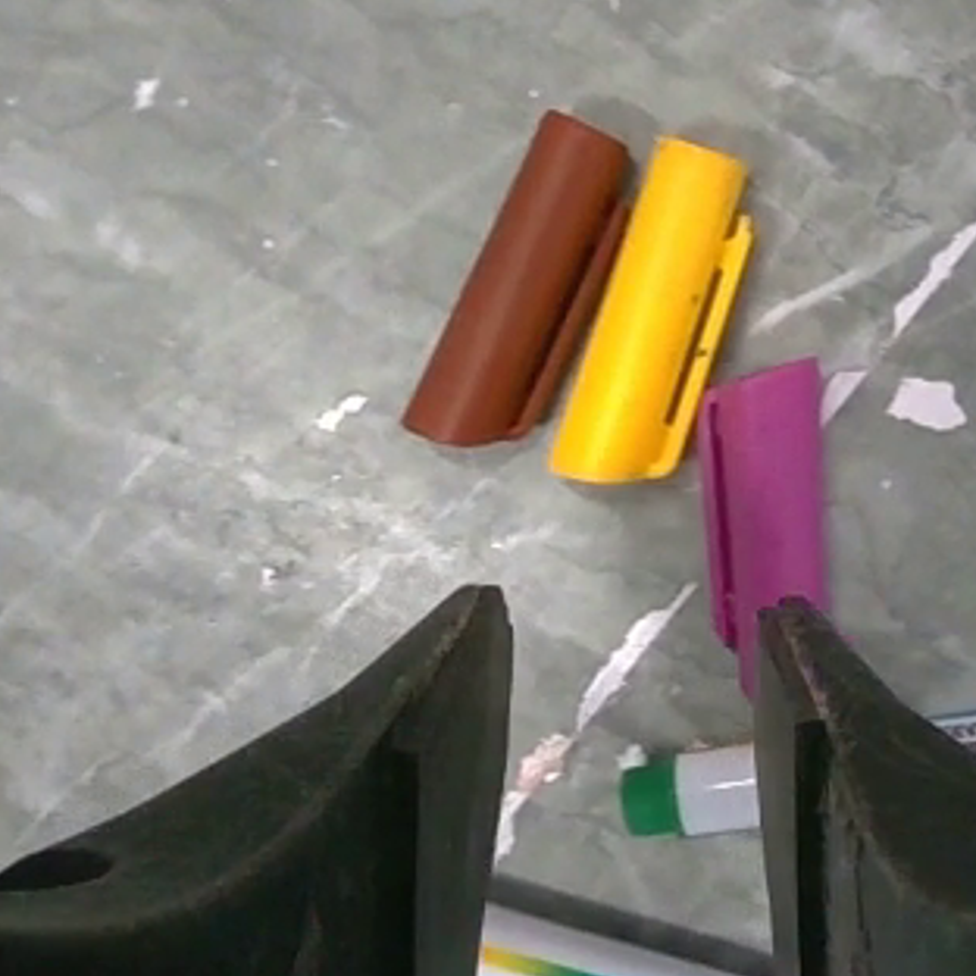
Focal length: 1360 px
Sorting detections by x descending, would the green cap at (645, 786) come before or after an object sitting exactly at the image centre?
before
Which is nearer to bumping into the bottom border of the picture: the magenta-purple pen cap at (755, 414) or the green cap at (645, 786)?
the green cap
